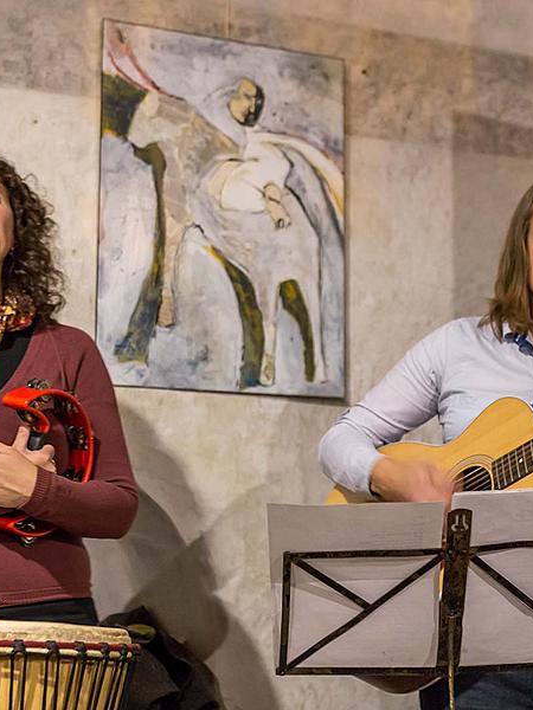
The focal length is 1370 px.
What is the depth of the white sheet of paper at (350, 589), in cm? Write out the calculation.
Endpoints: (271, 587), (438, 587)
Physical span ~ 28.9 cm
Span in pixels = 438 - 271 = 167 px
Distance = focal length * physical span / span in pixels = 1370 * 28.9 / 167 = 237.1 cm
